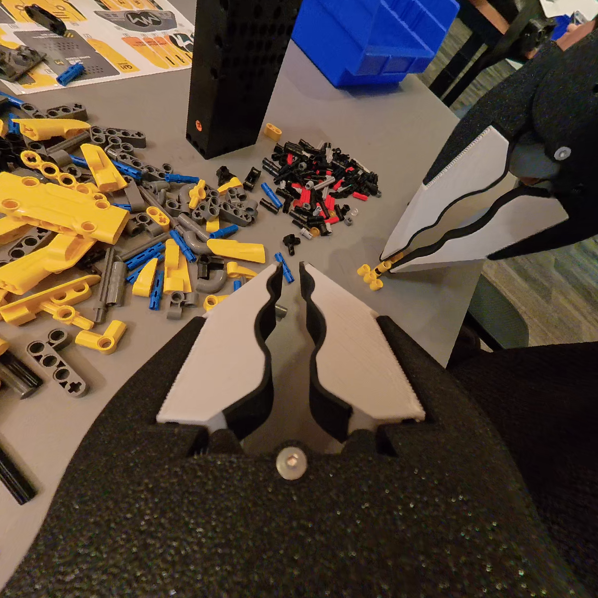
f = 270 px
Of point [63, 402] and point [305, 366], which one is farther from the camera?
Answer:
Of point [305, 366] and point [63, 402], the one sitting further away is point [305, 366].
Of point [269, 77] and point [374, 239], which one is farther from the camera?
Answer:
Of point [374, 239] and point [269, 77], the one sitting further away is point [374, 239].
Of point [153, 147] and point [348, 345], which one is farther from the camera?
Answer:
Of point [348, 345] and point [153, 147], the one sitting further away is point [153, 147].
